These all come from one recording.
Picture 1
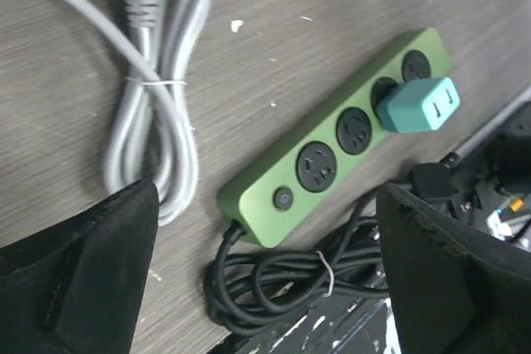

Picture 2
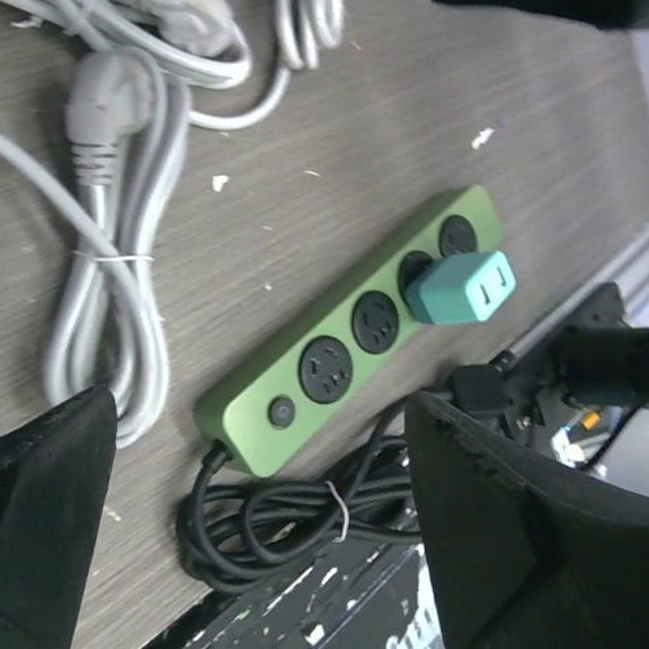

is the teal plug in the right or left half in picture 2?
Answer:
right
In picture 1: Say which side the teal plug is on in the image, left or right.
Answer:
right
